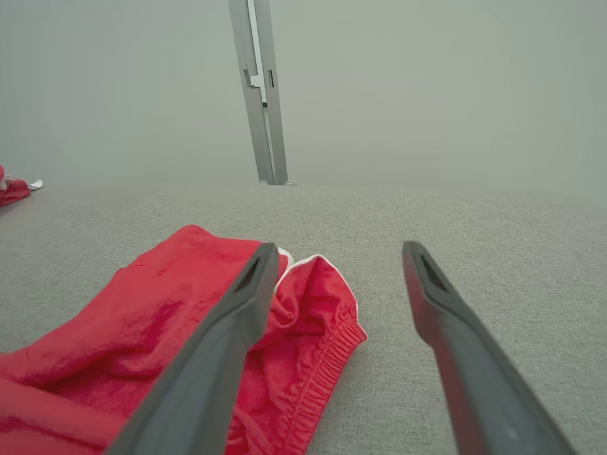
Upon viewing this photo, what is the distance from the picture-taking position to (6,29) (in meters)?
0.730

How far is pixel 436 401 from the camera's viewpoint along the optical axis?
0.188 meters

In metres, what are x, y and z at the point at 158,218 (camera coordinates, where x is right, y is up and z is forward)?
(-0.180, 0.011, 0.404)

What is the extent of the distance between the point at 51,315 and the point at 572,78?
913mm

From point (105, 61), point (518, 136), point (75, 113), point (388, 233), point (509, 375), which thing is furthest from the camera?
point (75, 113)

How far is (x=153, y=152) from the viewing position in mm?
836

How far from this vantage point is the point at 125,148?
33.15 inches

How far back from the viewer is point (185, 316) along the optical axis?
204 mm

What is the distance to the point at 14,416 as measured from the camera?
185mm

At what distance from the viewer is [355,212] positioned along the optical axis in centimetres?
38.9

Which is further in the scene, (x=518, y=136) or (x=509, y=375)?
(x=518, y=136)

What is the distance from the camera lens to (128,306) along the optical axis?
0.220 m

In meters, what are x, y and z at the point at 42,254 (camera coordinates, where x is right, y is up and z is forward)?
(-0.283, -0.029, 0.354)

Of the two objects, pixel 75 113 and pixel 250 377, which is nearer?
pixel 250 377

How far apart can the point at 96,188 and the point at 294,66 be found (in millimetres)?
449

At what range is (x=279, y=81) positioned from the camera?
69.3cm

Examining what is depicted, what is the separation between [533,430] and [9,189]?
0.674 metres

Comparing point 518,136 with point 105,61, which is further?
point 105,61

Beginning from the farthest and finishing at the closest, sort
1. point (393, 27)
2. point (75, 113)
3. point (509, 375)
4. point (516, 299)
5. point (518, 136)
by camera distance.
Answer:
point (75, 113)
point (518, 136)
point (393, 27)
point (516, 299)
point (509, 375)

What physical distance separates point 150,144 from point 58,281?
1.963 feet

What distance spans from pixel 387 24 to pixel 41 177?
1.009 metres

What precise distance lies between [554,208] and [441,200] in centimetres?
14.7

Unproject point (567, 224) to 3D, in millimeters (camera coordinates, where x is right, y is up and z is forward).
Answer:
(313, 3, 343)
